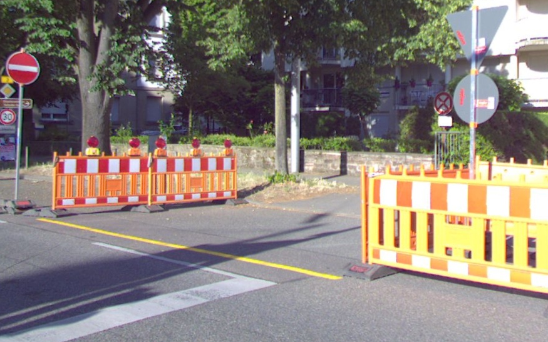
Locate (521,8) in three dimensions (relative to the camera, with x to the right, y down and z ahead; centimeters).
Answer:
(1154, -734, 2789)

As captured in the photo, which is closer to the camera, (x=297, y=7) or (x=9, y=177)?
(x=297, y=7)

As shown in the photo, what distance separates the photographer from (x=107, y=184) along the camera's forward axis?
59.2 ft

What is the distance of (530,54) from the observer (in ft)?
91.9

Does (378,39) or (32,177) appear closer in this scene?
(378,39)

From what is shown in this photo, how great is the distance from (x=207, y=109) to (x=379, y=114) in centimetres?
1026

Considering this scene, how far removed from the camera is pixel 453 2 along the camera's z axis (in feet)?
39.7

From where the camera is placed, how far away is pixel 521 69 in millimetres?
28131

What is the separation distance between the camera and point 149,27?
21.1 meters

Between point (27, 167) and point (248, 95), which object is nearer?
point (27, 167)

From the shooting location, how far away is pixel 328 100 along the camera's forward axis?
38.2 meters

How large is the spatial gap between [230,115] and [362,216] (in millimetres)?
26084

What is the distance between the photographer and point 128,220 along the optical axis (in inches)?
447

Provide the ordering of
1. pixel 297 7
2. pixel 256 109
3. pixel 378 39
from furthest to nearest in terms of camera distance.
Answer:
pixel 256 109 → pixel 378 39 → pixel 297 7

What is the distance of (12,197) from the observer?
15528 mm

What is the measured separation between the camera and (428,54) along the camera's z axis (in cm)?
1323

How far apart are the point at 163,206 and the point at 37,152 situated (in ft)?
69.3

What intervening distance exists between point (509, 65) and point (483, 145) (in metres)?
13.7

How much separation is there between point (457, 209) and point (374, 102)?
2454cm

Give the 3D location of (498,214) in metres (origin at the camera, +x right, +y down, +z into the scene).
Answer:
(2.04, 0.38, 5.58)

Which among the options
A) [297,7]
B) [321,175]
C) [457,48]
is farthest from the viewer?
[321,175]

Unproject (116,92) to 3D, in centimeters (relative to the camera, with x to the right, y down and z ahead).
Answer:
(-513, -254, 2085)

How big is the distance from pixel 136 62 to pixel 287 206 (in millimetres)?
10341
